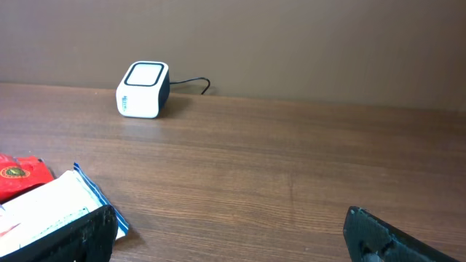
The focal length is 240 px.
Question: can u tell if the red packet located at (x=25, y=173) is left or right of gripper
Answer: left

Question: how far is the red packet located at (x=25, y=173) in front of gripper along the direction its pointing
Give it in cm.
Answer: 18.0

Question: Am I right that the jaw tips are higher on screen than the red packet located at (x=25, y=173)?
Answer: no

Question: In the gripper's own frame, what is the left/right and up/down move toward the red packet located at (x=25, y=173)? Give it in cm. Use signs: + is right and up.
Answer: -26.9, -10.7

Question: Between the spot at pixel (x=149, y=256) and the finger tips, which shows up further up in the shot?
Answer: the finger tips

